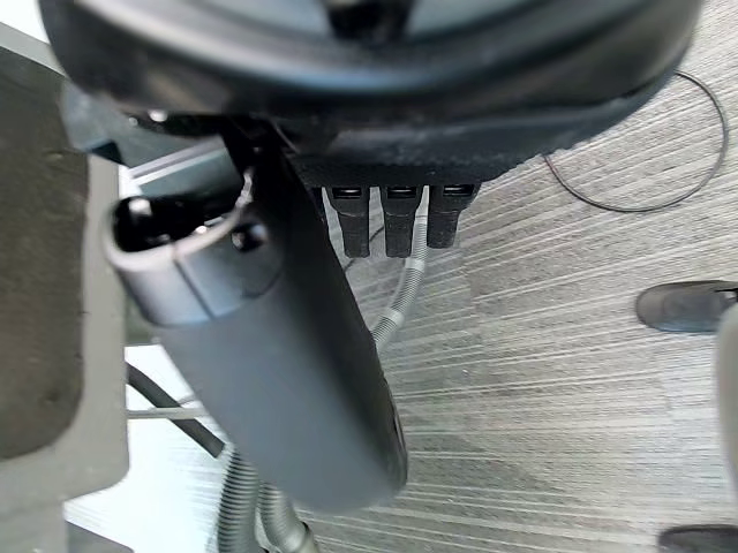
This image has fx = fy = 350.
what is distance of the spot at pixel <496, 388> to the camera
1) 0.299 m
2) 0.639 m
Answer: 2
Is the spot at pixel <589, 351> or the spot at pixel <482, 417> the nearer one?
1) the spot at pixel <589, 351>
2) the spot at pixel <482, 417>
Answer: 1
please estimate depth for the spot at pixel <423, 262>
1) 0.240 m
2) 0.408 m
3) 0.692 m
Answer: 3
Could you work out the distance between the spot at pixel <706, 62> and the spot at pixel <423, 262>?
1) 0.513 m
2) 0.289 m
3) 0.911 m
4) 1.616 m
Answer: 1
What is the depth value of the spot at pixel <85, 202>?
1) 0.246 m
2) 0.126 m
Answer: 1
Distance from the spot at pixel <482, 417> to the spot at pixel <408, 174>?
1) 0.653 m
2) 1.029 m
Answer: 1
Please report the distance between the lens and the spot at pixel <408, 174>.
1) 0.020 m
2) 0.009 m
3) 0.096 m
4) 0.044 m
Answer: 3
